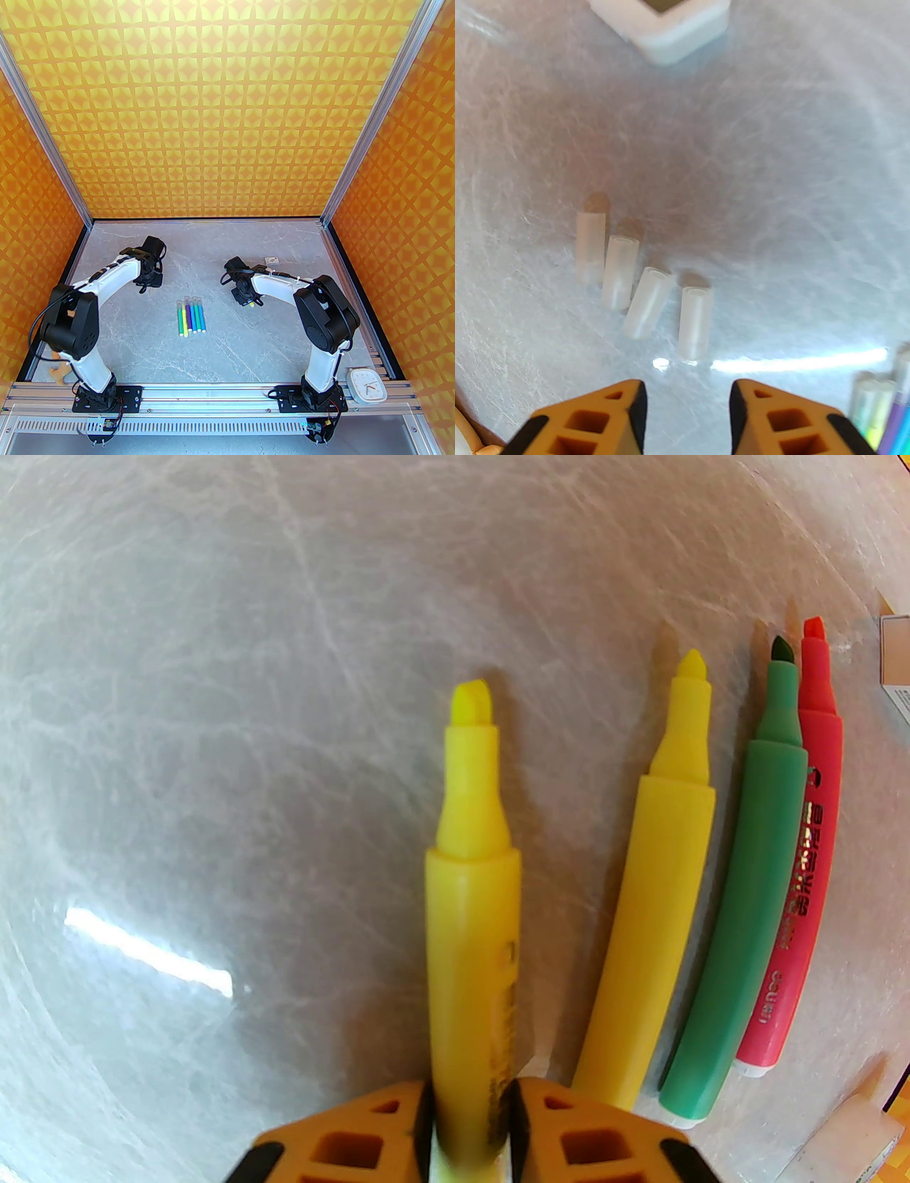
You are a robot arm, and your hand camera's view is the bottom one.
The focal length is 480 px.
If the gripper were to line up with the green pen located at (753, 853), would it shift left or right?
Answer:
right
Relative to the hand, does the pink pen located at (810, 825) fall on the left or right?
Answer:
right
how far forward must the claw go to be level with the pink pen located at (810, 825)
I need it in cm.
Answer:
2.1 cm
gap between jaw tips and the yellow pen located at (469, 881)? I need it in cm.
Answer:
4.9 cm
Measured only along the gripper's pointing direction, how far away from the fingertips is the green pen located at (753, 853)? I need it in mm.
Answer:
19 mm
